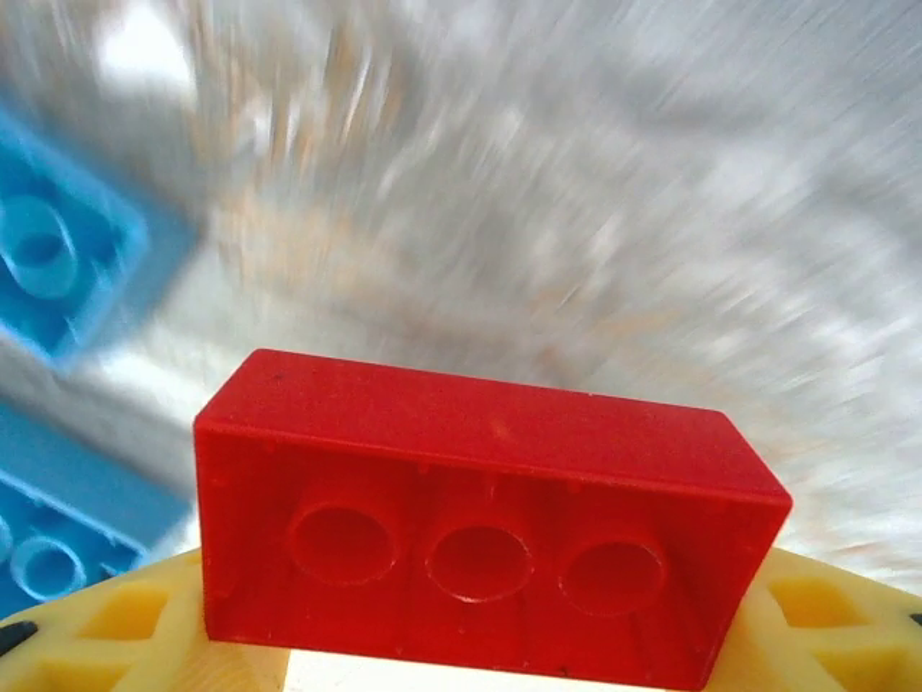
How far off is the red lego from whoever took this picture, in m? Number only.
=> 0.060
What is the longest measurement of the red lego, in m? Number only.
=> 0.062
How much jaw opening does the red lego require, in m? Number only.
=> 0.034
